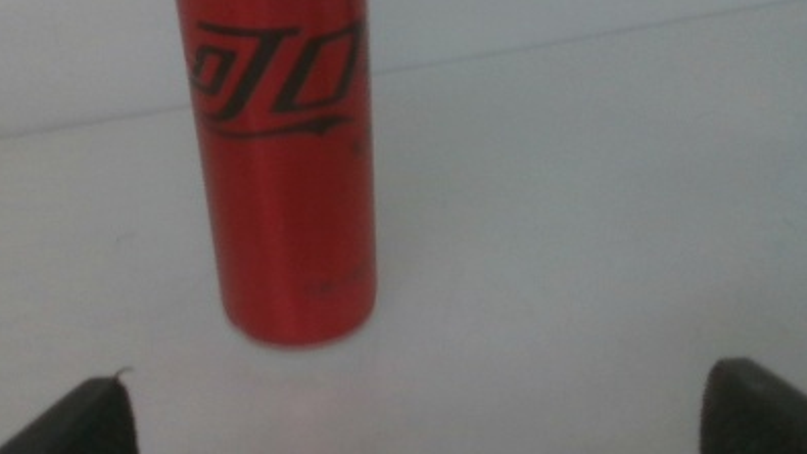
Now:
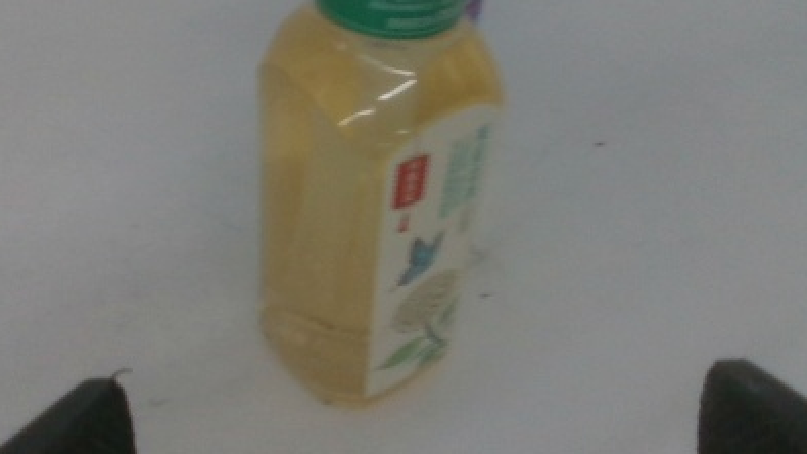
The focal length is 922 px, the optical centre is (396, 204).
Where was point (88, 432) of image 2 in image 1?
on the gripper
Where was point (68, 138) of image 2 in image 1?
[499, 296]
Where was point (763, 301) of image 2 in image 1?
out of view
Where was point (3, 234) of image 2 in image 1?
[433, 400]
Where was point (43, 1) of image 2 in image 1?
[464, 151]
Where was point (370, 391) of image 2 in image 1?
out of view
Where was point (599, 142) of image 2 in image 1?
out of view
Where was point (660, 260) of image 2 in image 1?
out of view
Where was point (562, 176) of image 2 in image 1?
out of view
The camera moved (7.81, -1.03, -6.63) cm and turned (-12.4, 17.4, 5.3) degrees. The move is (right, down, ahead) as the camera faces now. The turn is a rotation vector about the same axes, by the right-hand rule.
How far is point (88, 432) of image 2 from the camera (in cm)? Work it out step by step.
Same point in image 1: it moves with the camera, so can't triangulate
Depth ≈ 10.1 cm
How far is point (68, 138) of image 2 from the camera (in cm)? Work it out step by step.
Same point in image 1: (499, 296)
Lens distortion: small
With the camera's turn undone = (499, 296) rotated by (12.4, -17.4, -5.3) degrees = (214, 97)
Shift in x = 214 - 68 = 146 px
Pixels from centre = 214 - 396 = -182 px
Depth = (focal length * move right - pixels from centre * move ahead) / shift = (922 * 7.81 - (-182) * (-6.63)) / 146 = (7200.82 - 1206.66) / 146 = 5994.16 / 146 = 41.1 cm
